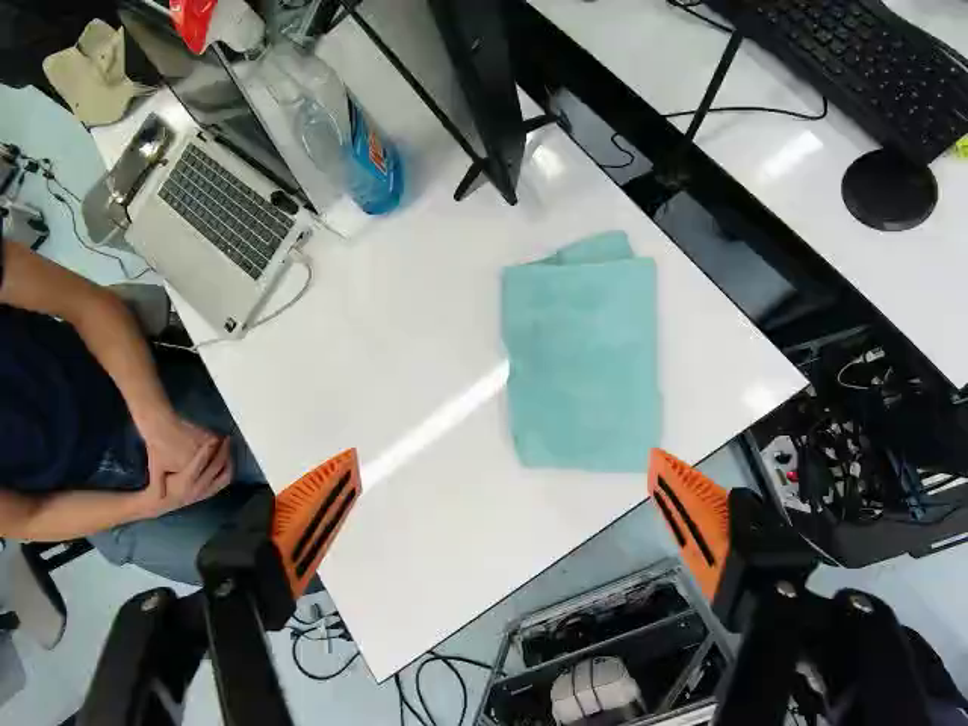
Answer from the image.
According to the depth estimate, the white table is 48.2cm from the camera.
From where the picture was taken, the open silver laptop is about 54.9cm away.
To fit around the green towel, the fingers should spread 16.4cm.
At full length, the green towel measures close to 26.1cm.
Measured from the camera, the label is 41.7cm away.
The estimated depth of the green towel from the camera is 40.3cm.
